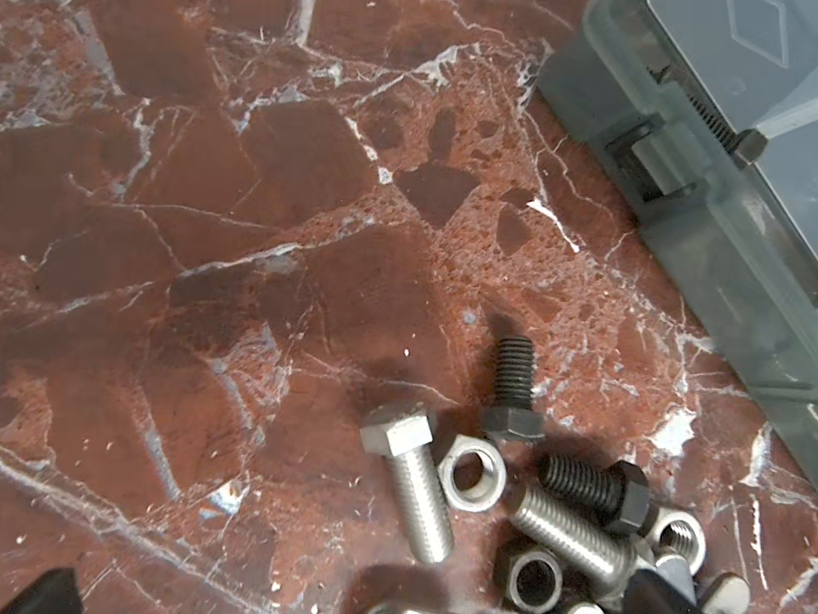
In the image, should the dark screw seen at 513,393 move up or down to reach the silver screw seen at 413,493?
down
is the silver screw seen at 413,493 left of your jaws?
no
With the gripper held still, toward which side of the image should the dark screw seen at 513,393 be moved to come in line with it?
left
